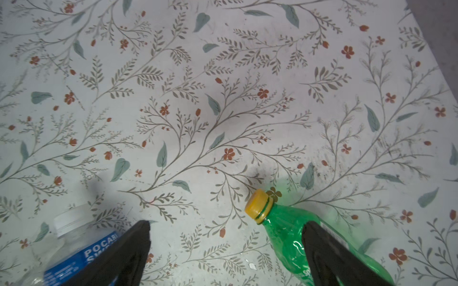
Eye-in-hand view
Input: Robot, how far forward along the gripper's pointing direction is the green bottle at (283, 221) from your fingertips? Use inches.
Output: 2.0 inches
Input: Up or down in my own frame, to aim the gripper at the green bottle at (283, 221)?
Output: down
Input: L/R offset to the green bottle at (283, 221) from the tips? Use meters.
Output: right: 0.057 meters
